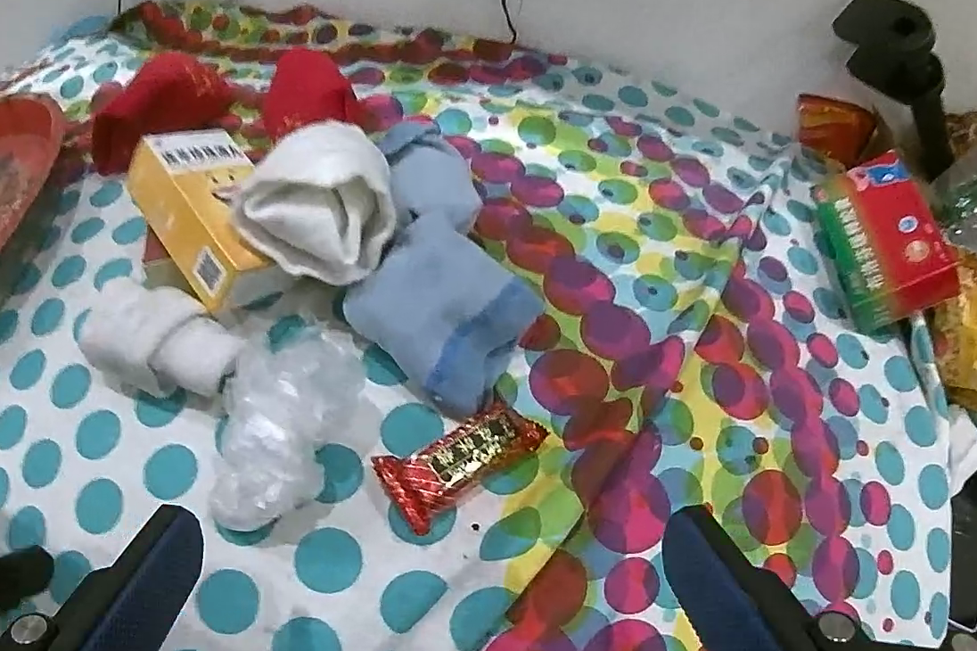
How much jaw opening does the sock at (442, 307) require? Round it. 6 centimeters
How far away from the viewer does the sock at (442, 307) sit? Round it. 21 centimeters
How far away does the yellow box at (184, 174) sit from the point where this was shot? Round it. 21 centimeters
